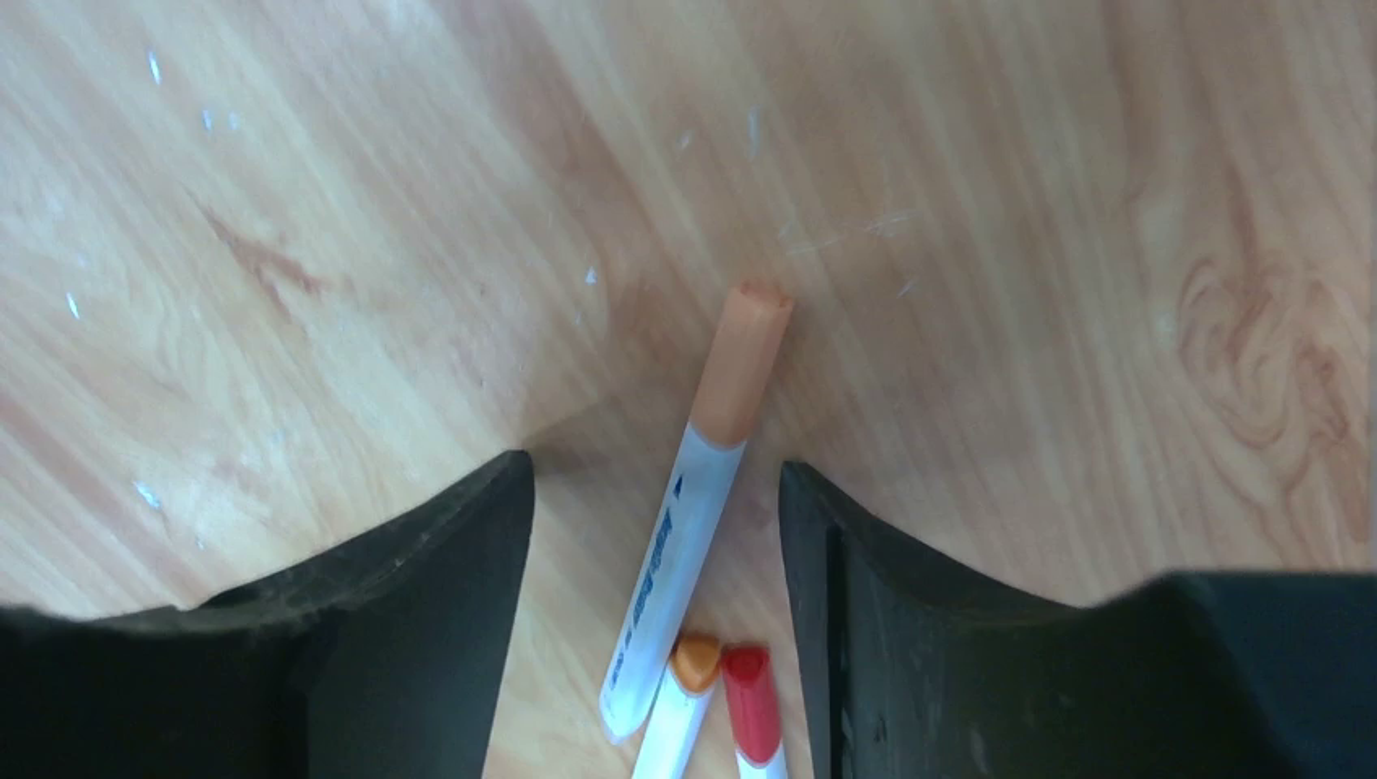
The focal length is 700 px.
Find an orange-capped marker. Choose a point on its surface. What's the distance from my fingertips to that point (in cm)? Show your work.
Where the fingertips would meet: pixel (653, 469), depth ≈ 14.9 cm
Orange-capped marker: pixel (723, 408), depth ≈ 13.8 cm
Ahead = object depth - fingertip depth = 13.8 - 14.9 = -1.1 cm
Right of the fingertips ≈ 1.4 cm
Down from the fingertips ≈ -1.3 cm
Straight-line distance = sqrt(ahead^2 + right^2 + down^2) = sqrt((-1.1)^2 + 1.4^2 + (-1.3)^2) = 2.2 cm
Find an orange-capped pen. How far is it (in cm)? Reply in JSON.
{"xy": [702, 471], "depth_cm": 14.2}
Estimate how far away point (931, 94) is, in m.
0.116
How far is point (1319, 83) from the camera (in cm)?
11.3
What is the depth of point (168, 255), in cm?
13.5
